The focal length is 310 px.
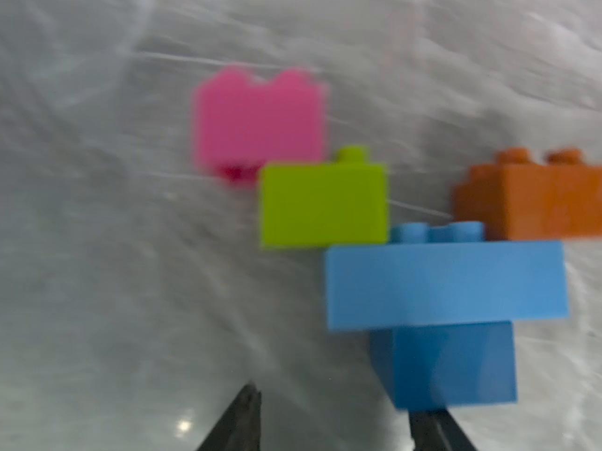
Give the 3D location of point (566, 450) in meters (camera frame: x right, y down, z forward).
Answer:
(0.094, 0.074, 0.100)

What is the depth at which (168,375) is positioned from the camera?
107 mm

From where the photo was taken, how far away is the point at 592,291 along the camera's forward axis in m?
0.103

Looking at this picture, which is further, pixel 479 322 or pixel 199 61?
pixel 199 61

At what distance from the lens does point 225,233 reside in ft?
0.359

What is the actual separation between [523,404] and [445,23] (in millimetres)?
133

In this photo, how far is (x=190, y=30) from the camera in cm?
11.4

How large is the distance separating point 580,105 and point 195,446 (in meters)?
0.178

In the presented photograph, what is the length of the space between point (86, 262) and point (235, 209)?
0.049 meters

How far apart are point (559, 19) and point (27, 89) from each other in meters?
0.193

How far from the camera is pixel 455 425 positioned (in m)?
0.074

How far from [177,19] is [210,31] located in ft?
0.039

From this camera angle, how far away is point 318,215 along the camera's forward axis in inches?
3.12

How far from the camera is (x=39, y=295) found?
11.0 cm

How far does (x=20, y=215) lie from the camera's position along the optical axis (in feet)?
0.367

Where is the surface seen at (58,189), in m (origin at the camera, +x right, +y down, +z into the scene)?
(-0.077, -0.011, 0.112)

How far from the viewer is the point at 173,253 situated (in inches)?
4.31

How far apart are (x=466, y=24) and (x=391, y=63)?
33 millimetres

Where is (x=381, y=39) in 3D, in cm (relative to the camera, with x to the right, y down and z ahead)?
(3.0, -6.4, 11.1)
